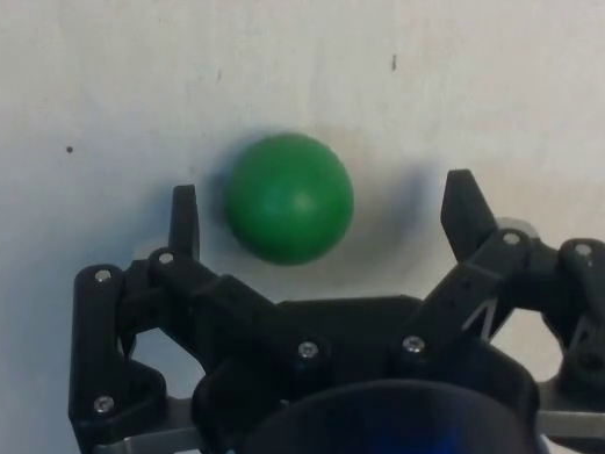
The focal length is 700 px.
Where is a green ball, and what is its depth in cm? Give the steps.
Position in the image: (288, 194)
Opposite edges: (259, 141), (317, 256)
Span in the image = sqrt((317 - 259)^2 + (256 - 141)^2) = 129 px
Actual span: about 4.2 cm
Depth = focal length * actual span / span in the image = 700 * 4.2 / 129 = 22.8 cm
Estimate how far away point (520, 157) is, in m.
0.257
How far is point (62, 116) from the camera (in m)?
0.239
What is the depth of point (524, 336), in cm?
30.7
